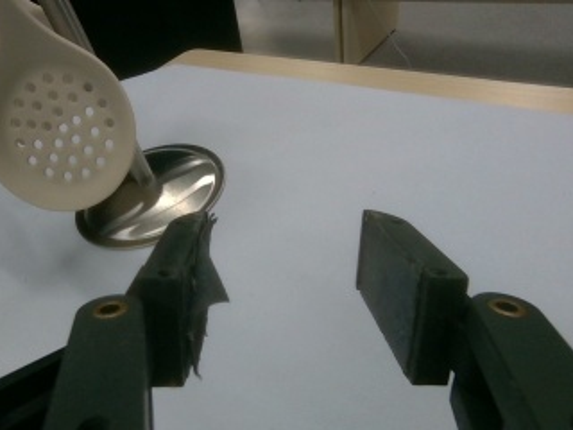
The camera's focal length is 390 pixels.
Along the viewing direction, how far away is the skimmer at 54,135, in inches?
The skimmer at 54,135 lies at roughly 10.3 in from the camera.
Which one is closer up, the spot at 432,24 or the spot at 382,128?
Weighing the spot at 432,24 against the spot at 382,128 for camera distance, the nearer is the spot at 382,128.
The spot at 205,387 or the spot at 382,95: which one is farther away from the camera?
Of the spot at 205,387 and the spot at 382,95, the camera is farther from the spot at 382,95.
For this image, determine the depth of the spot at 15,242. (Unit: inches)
Relative to the camera, the spot at 15,242 sits at a depth of 13.0 in.
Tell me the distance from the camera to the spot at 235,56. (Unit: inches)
As far as I can tell, the spot at 235,56 is 23.5 in from the camera.
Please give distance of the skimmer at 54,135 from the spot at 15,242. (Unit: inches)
Measured in 3D, the distance from the skimmer at 54,135 to the spot at 15,242 is 5.3 in.
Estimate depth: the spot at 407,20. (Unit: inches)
Looking through the camera, the spot at 407,20 is about 82.0 in away.
